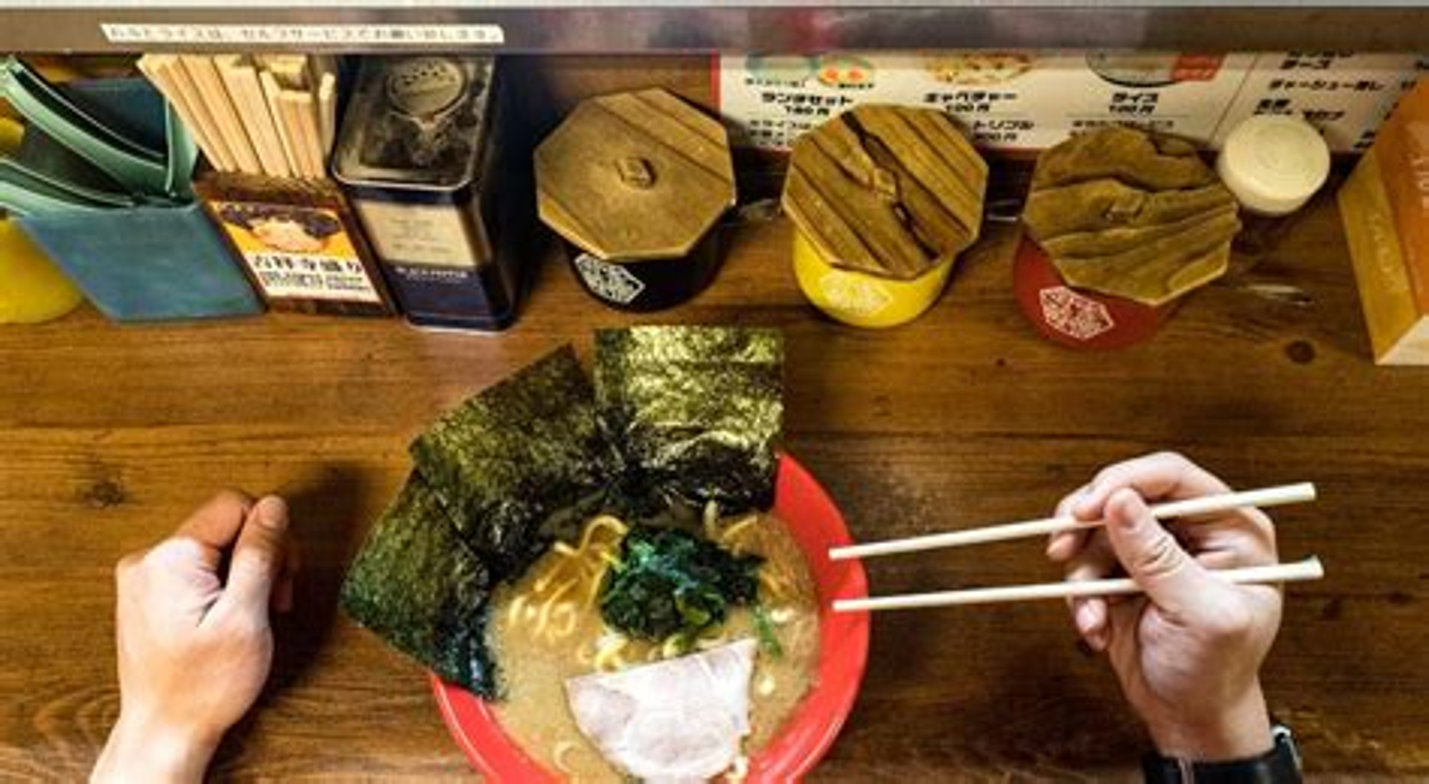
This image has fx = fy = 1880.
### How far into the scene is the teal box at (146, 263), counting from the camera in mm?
Around 1007 mm.

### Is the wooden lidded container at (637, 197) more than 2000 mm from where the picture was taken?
Nope.

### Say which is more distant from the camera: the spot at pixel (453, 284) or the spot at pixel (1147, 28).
The spot at pixel (453, 284).

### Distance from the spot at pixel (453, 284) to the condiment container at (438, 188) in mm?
Around 101 mm.

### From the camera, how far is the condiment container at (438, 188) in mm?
Around 918 mm.

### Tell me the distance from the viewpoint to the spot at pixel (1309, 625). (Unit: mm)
Around 979 mm.

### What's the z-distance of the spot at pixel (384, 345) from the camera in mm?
Around 1065 mm.

